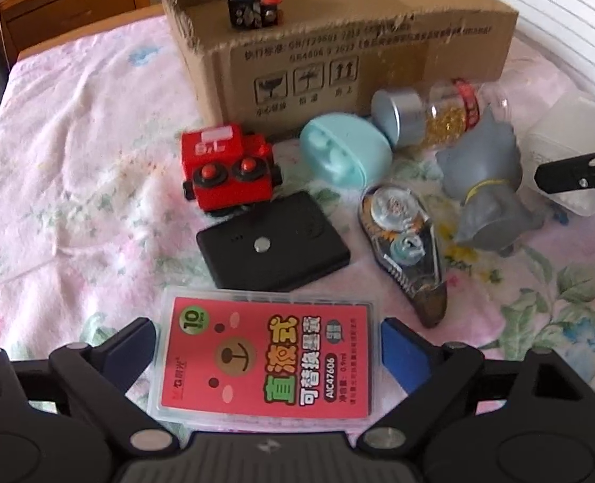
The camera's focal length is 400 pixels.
**Question:** For this photo, is point (581, 163) or point (105, 233) closer to the camera?
**Answer:** It's point (581, 163).

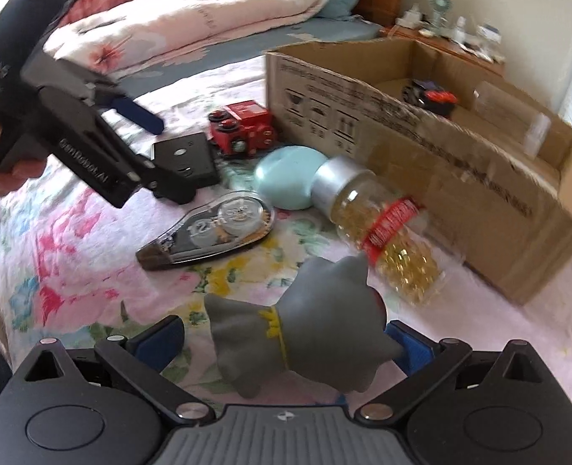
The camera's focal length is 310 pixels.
**Question:** For this photo, is point (435, 381) or point (338, 133) closer to the camera?
**Answer:** It's point (435, 381).

